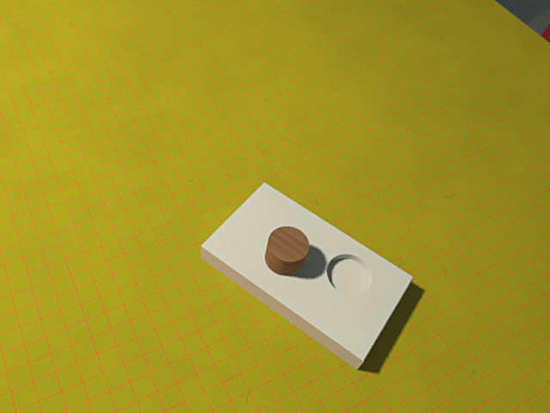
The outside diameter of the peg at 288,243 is 21 millimeters.
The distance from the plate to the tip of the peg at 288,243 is 15 millimeters.
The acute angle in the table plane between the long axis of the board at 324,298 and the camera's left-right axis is 35°.
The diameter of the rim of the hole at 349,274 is 25 millimeters.
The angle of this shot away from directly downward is 37°.
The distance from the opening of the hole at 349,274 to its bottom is 4 millimeters.
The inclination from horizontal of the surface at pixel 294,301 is 0°.
